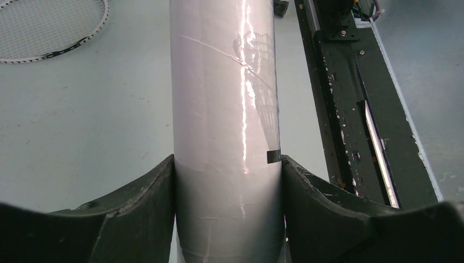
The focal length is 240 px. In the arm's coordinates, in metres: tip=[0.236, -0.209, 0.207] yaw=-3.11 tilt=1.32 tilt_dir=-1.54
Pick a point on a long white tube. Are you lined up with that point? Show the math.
Long white tube: at (224, 89)
Going straight down, the gripper lands at: (230, 160)
Error right in the image ~ -0.003 m
Error up in the image ~ 0.016 m
Image right, in the arm's axes = (cos(yaw), sin(yaw)) = (cos(-3.11), sin(-3.11)) = (-1.000, -0.032)
Image up, in the arm's axes = (-sin(yaw), cos(yaw)) = (0.032, -1.000)
Move = error right * image right + error up * image up = -0.003 * (-1.000, -0.032) + 0.016 * (0.032, -1.000) = (0.004, -0.016) m
New position = tip + move = (0.236, -0.209) + (0.004, -0.016) = (0.240, -0.225) m
Length of the move = sqrt(0.004**2 + (-0.016)**2) = 0.016 m
Lined up (within 0.02 m)? 0.016 < 0.02, so yes
